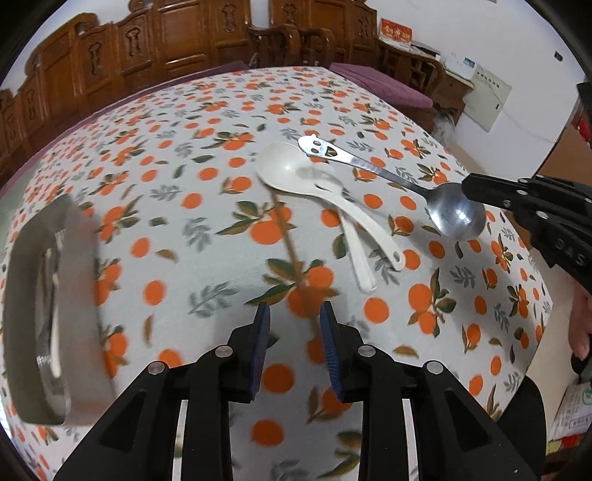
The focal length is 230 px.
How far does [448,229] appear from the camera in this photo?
5.74 inches

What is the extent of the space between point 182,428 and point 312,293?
0.14 metres

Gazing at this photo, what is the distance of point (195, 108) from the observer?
0.31m

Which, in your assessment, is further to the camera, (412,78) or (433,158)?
(412,78)

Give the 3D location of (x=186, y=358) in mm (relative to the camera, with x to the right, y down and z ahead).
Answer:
(-76, 74, 132)

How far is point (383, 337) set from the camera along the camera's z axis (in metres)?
0.15

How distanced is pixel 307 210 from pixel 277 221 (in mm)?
31

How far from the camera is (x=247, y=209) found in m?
0.20

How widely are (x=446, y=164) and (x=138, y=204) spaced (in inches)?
17.02

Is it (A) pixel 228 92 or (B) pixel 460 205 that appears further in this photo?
(A) pixel 228 92

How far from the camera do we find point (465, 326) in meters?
0.16

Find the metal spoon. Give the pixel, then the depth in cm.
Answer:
[458, 216], 13.6 cm

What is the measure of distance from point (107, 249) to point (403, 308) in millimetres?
276

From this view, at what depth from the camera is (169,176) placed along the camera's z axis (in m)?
0.22

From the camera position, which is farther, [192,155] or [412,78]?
[412,78]

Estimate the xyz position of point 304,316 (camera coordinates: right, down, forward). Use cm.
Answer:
(0.6, 4.6, 15.6)

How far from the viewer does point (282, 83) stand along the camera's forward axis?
39.5 cm

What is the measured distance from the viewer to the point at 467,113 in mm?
1042
